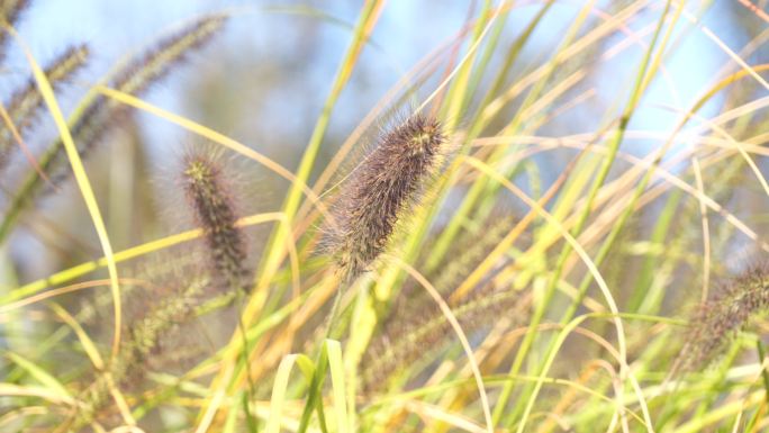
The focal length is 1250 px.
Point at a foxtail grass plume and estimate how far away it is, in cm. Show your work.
Pixel: (143, 78)
Opposite edges: (60, 152), (222, 15)
Size in the image = √((222 - 60)² + (152 - 15)²) = 212 px
Real size ≈ 12.8 cm
Depth = focal length · real size / size in the image = 1250 · 12.8 / 212 = 75.5 cm
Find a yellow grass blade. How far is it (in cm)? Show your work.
Pixel: (80, 181)
Opposite edges: (8, 26), (118, 350)
Size in the image = √((118 - 8)² + (350 - 26)²) = 342 px
Real size ≈ 17.9 cm
Depth = focal length · real size / size in the image = 1250 · 17.9 / 342 = 65.4 cm
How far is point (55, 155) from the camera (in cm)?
72.4
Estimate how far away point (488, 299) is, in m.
0.70
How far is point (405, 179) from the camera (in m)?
0.53
